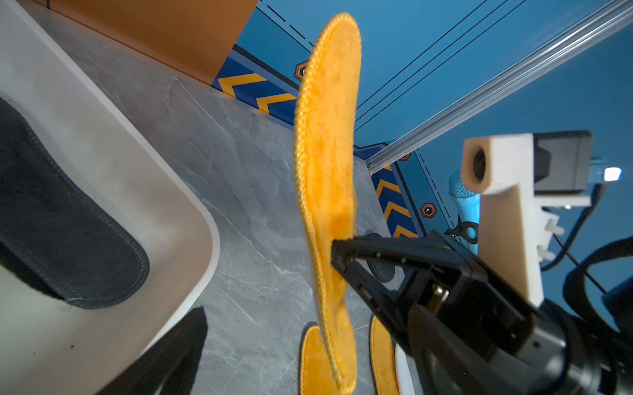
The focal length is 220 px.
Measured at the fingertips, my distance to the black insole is 20.5 cm.
